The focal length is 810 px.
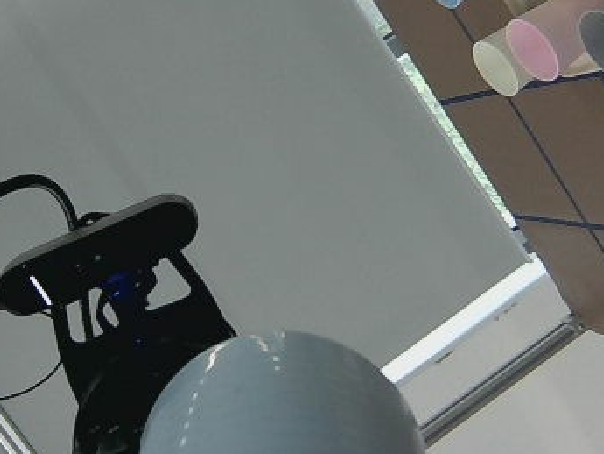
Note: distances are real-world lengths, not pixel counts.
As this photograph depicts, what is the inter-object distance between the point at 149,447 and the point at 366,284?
8.118 feet

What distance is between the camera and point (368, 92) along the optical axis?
261.6 cm

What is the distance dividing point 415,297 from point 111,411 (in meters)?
2.45

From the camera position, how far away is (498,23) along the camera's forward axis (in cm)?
108.6

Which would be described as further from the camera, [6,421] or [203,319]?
[6,421]

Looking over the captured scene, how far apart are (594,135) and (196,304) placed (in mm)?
836

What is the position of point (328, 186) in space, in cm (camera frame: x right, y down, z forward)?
(8.2, -12.9, 261.8)

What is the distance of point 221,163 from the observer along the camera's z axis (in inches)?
99.78

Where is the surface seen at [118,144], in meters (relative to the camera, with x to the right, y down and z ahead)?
(-0.563, -0.253, 2.455)

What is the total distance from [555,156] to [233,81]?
148.2cm

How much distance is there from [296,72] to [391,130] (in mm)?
357

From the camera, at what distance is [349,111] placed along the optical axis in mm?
2608

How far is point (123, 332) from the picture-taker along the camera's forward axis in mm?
335

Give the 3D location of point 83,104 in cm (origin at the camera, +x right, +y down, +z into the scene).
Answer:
(-66.4, -37.4, 241.9)

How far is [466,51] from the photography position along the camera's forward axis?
1.22m

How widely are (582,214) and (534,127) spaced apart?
0.16 meters

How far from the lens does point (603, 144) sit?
1.06 metres

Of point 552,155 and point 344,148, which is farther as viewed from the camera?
point 344,148

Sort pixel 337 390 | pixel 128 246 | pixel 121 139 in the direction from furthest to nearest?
pixel 121 139 > pixel 128 246 > pixel 337 390

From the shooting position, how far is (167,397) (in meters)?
0.24

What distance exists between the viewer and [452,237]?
2721 mm

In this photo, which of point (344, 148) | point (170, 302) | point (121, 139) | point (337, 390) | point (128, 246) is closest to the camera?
point (337, 390)

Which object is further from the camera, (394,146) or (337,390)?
(394,146)
